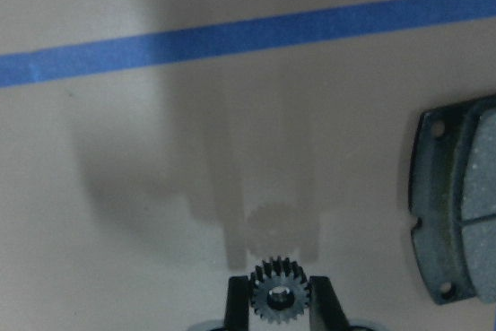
wrist view, how much up or down to line the jaws with the small black toothed bearing gear at pixel <278, 282> (centimetres)?
Answer:
up by 1.3
How much left-right adjustment before the fingers are lined up with the small black toothed bearing gear at pixel <278, 282> (centimetres)?
Answer:
left by 0.1
